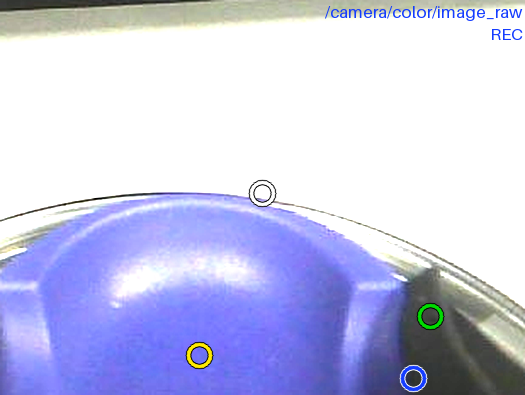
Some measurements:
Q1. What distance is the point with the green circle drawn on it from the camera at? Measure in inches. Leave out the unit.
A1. 4.1

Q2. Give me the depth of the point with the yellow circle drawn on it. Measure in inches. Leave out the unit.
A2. 4.4

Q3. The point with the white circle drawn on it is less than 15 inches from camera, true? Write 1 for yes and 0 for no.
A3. 0

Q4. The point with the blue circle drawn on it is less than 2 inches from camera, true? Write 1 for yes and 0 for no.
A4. 0

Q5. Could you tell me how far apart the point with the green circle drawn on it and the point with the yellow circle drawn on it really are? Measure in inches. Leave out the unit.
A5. 1.2

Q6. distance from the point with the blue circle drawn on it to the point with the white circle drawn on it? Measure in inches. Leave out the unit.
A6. 14.4

